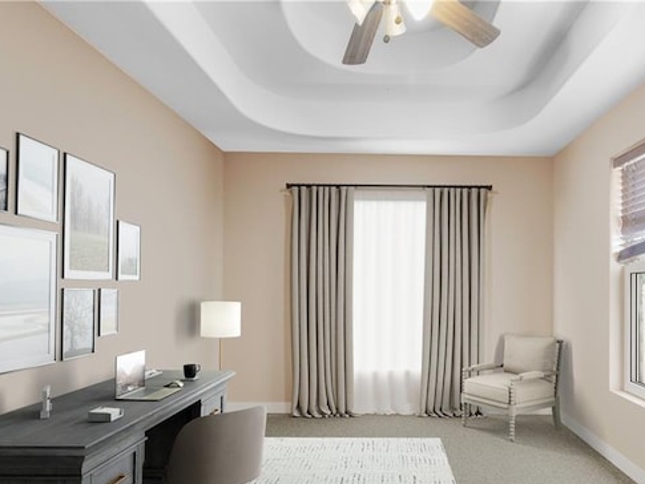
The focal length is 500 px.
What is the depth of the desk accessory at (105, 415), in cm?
204.7
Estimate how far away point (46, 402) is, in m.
2.119
